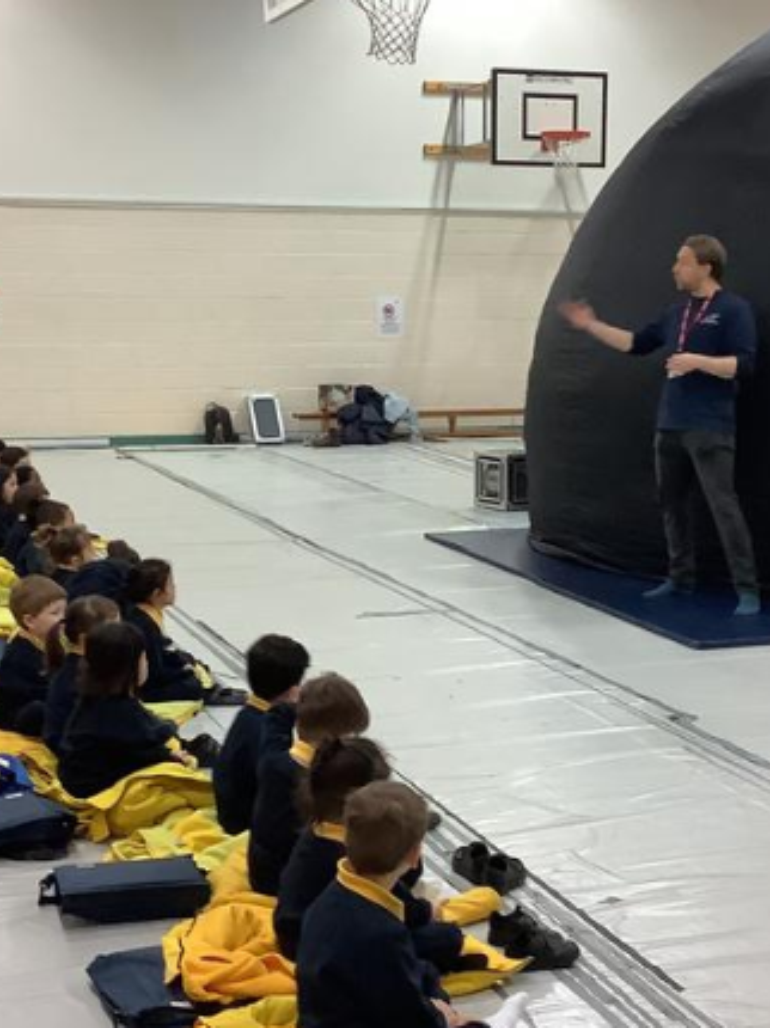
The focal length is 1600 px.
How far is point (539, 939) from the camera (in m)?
4.074
